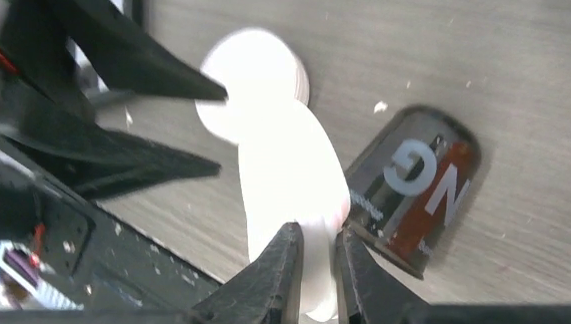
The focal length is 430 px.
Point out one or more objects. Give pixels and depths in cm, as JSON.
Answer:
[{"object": "held lid", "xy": [293, 181], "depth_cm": 14.4}, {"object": "tipped cup", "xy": [413, 185], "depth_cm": 23.9}, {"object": "loose lid", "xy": [254, 64], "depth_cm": 35.8}]

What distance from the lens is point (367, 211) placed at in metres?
0.240

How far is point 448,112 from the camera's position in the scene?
1.022ft

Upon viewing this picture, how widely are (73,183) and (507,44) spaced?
0.961ft

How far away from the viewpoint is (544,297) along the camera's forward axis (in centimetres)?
26.1

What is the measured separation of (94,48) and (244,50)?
0.441 ft

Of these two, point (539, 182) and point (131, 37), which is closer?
point (131, 37)

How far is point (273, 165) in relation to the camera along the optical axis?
14.9 centimetres

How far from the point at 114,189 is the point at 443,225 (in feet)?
0.645

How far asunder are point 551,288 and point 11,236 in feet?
1.728

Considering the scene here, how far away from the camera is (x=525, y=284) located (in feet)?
0.880

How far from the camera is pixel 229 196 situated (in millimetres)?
401

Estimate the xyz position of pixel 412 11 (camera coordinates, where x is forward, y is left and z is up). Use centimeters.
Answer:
(33.9, -10.1, 11.8)

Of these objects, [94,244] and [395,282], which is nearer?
[395,282]

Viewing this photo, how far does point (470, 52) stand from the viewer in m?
0.310

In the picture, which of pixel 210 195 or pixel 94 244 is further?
pixel 94 244

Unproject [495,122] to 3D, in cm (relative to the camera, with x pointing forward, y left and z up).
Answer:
(29.4, -14.8, 2.8)

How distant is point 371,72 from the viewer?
34.8 cm
